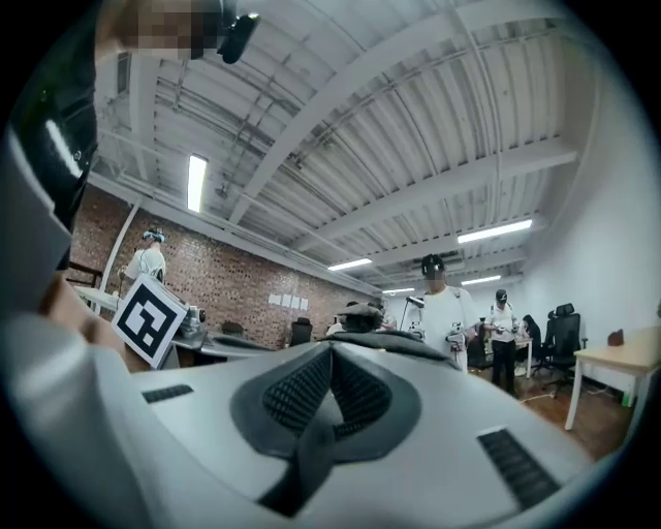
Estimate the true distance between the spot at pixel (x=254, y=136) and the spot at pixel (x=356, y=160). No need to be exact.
It comes to 1.3 m.
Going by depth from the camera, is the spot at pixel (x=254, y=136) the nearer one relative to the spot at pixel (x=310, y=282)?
yes
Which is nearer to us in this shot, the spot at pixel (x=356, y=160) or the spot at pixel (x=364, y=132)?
The closer one is the spot at pixel (x=364, y=132).
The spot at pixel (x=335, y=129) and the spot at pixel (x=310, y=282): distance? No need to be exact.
Around 3.7 m, point to point.
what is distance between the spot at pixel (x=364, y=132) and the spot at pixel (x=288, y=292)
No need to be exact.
Around 3.6 m, point to point.
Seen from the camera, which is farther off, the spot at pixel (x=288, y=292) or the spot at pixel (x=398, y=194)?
Probably the spot at pixel (x=288, y=292).
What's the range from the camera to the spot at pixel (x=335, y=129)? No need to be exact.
Roughly 1.4 m.
